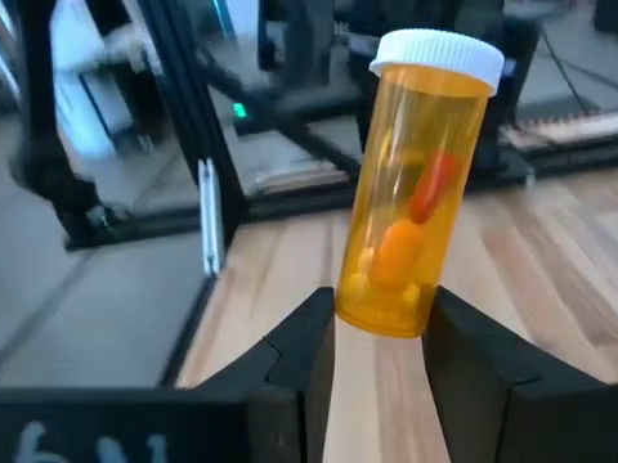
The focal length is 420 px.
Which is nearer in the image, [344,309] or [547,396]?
[547,396]

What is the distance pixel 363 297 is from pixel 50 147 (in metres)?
0.665

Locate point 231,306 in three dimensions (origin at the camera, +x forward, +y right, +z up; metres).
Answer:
(0.475, -0.087, -0.085)

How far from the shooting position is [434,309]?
3.59 inches

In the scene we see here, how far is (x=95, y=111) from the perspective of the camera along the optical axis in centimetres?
381.2

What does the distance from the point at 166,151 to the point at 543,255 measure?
12.293ft

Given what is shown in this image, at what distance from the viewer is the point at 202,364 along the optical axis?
0.408 meters

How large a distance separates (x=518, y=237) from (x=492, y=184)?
4.60 inches

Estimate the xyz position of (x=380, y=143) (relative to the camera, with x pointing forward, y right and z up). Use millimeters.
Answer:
(90, 16, 19)

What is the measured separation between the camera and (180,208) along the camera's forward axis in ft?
2.230

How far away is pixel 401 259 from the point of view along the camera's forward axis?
0.287 feet

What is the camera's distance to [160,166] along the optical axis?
3.477m

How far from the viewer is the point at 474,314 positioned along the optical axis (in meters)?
0.086

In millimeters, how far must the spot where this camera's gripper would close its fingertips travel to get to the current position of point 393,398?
253

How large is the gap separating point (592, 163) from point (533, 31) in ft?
1.236

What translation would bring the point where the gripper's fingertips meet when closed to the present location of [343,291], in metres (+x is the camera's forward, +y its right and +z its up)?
(-0.012, -0.010, 0.005)

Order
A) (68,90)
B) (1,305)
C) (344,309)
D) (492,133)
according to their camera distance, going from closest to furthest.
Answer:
(344,309) < (492,133) < (1,305) < (68,90)

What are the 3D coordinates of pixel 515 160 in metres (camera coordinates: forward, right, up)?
(0.565, 0.290, 0.100)

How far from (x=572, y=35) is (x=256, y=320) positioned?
528.5 cm

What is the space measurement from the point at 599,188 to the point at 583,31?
200.36 inches

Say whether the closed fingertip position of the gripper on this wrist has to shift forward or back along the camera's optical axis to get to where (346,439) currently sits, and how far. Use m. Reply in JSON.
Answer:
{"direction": "forward", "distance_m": 0.200}

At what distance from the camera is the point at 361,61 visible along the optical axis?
279 mm

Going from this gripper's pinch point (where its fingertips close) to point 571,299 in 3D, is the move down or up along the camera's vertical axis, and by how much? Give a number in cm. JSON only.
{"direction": "down", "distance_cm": 4.4}

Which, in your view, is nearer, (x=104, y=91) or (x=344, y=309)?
(x=344, y=309)

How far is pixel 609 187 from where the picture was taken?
50.1 cm

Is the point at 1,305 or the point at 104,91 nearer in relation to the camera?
the point at 1,305

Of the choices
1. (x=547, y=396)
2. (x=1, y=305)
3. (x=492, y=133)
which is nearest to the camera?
(x=547, y=396)
